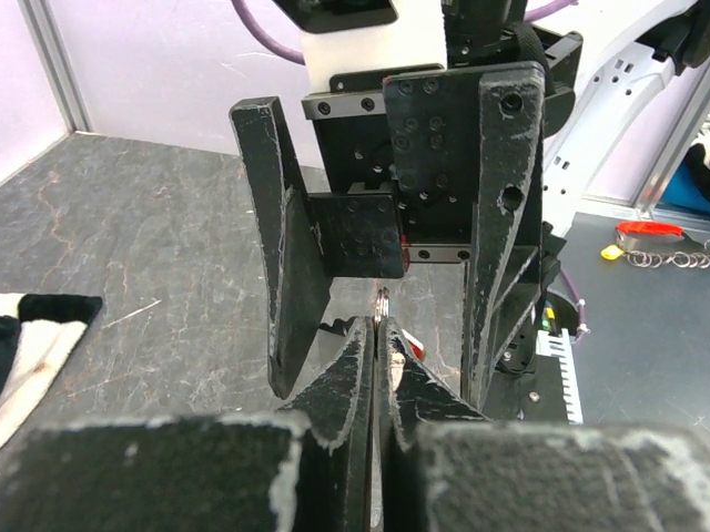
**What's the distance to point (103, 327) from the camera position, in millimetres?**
approx. 558 millimetres

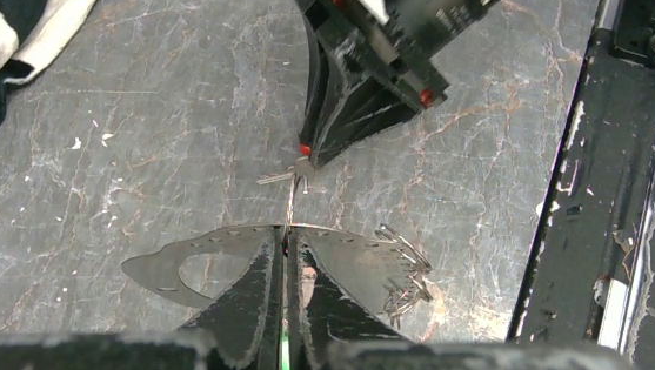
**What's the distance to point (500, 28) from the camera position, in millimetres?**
approx. 436 millimetres

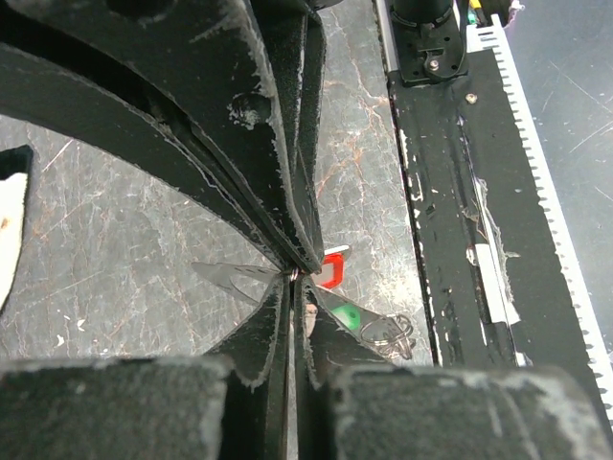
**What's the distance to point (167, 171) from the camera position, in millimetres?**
approx. 92 millimetres

